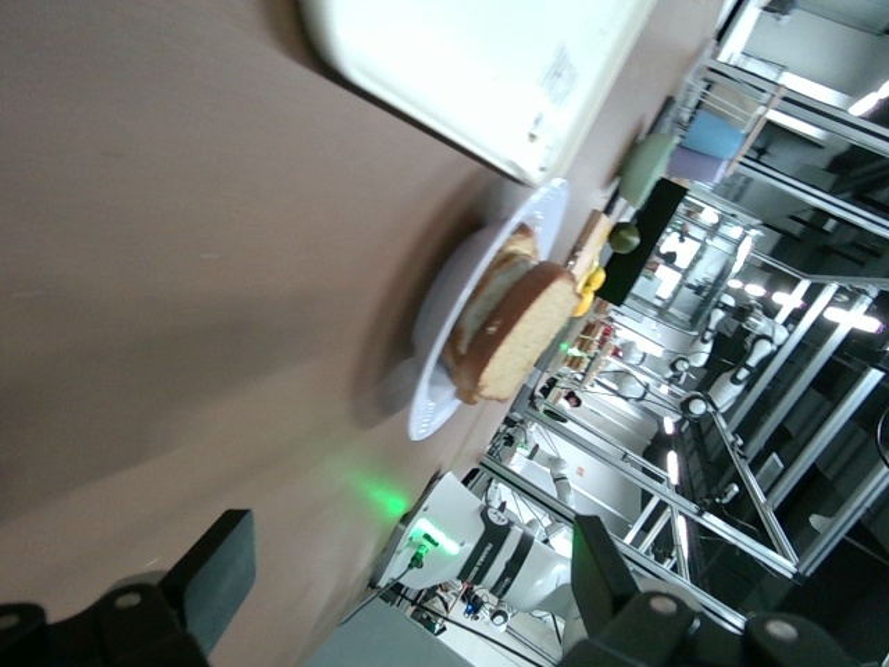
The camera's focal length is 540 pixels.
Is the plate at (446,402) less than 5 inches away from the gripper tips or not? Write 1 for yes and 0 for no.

0

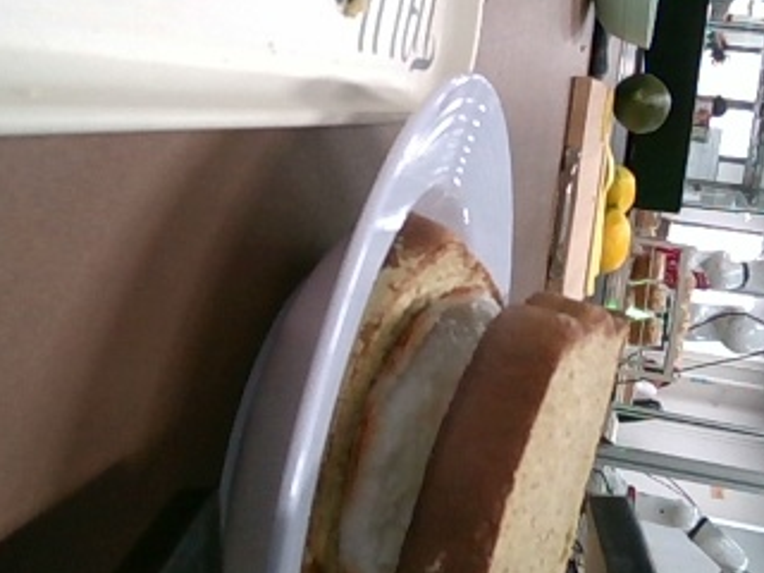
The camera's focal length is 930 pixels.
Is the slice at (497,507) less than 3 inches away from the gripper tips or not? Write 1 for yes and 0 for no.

1

